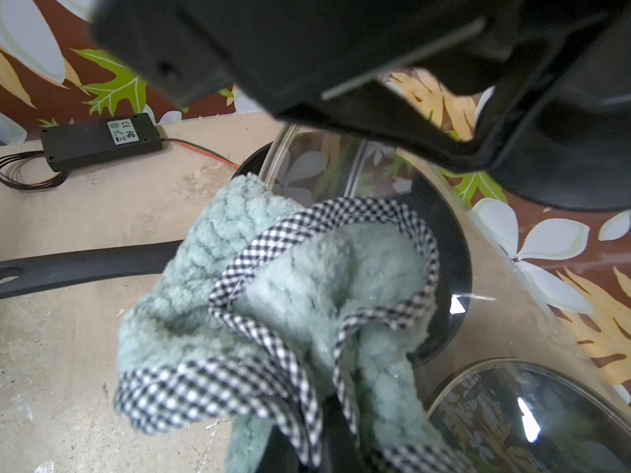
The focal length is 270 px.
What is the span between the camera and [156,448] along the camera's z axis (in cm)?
25.0

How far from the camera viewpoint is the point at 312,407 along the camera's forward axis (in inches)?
2.68

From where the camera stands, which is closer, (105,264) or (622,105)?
(622,105)

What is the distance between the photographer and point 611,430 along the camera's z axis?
0.282 meters

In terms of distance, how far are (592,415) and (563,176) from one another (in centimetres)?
35.6

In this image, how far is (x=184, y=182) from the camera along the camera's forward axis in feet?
1.317

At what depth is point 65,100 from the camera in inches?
15.68

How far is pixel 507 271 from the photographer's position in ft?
1.514

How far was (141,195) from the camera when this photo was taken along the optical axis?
37.6 cm

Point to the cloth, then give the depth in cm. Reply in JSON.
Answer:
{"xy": [289, 294], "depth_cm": 8.1}

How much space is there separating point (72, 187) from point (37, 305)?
156 millimetres

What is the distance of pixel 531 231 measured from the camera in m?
0.465

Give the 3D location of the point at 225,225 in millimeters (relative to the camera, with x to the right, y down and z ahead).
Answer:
(-33, -4, 95)

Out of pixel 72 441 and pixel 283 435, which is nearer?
pixel 283 435

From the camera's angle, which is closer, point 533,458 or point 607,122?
point 607,122

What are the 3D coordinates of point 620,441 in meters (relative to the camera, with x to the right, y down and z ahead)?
(0.308, 0.193, 0.279)

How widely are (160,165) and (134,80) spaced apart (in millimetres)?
147

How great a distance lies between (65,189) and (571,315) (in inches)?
31.05
